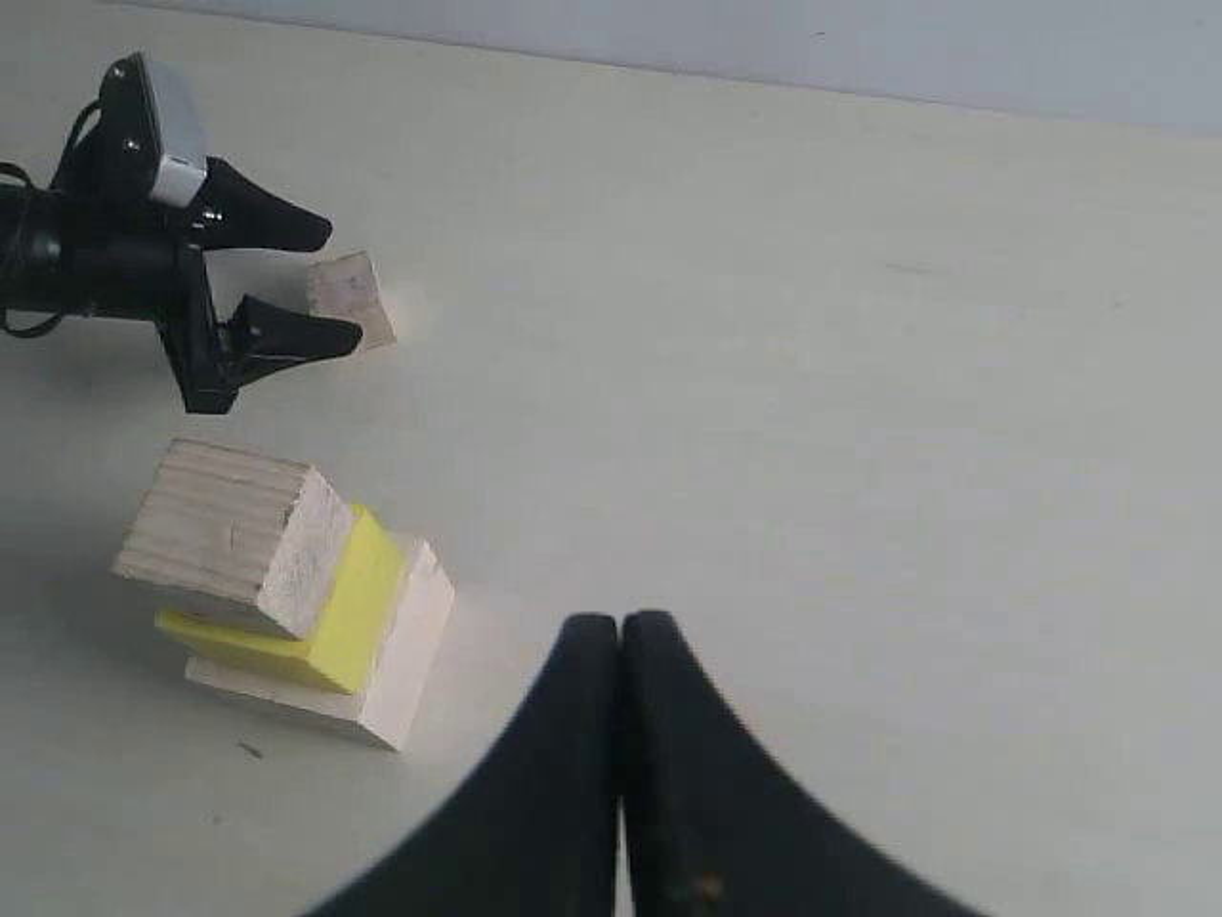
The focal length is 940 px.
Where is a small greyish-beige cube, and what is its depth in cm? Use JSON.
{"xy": [239, 533], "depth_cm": 30.3}
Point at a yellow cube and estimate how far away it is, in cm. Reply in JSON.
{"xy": [333, 660], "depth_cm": 35.8}
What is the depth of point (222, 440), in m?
0.530
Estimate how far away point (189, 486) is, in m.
0.312
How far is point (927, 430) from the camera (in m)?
0.520
